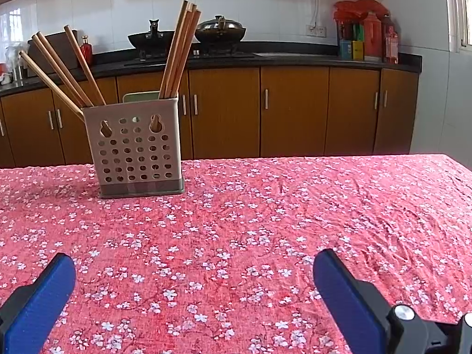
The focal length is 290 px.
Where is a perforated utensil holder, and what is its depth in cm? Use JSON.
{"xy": [134, 139], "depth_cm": 37.7}
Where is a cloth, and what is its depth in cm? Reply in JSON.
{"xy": [194, 348], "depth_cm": 18.9}
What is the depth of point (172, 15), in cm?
173.3
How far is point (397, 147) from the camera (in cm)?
157.9
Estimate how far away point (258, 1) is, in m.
1.703
